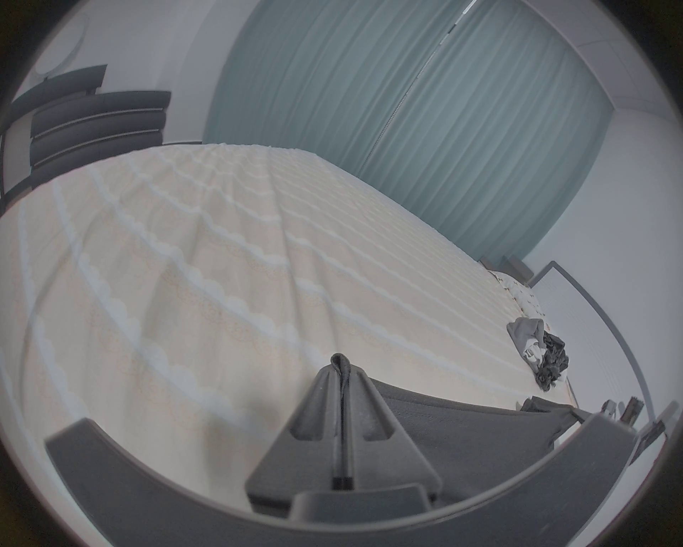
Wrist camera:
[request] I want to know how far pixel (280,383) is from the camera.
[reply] 13 cm.
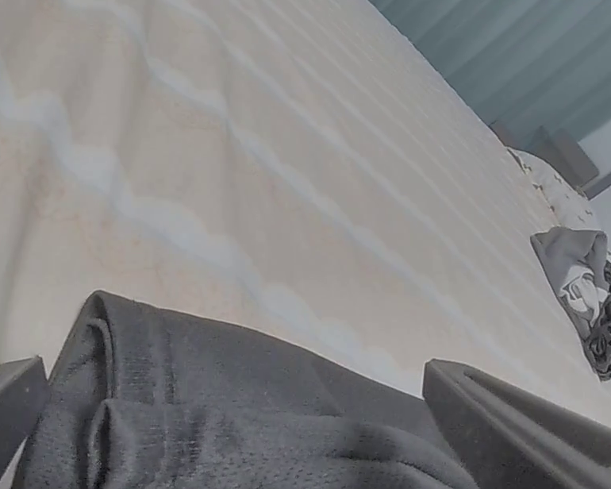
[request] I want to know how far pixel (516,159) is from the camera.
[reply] 140 cm.
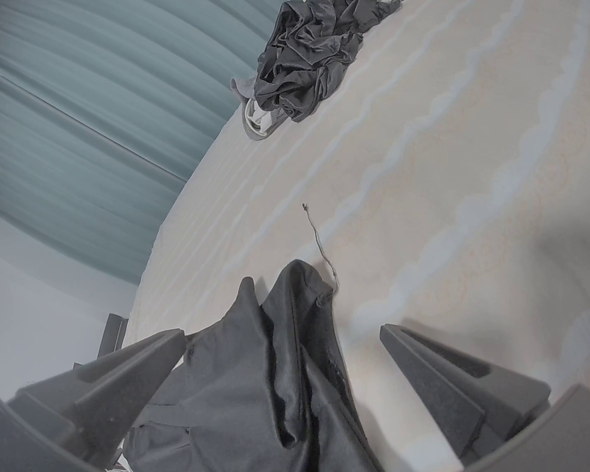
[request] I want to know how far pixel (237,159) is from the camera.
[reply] 48 cm.
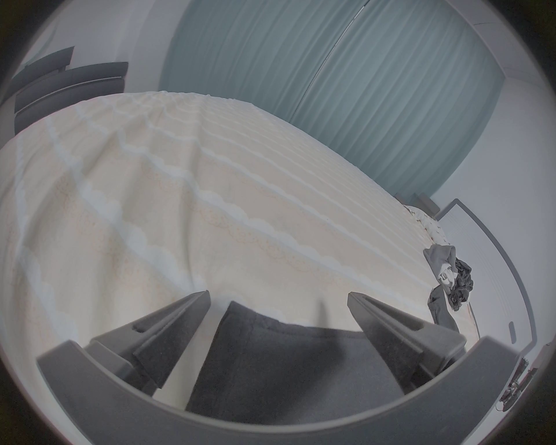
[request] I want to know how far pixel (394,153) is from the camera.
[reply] 112 cm.
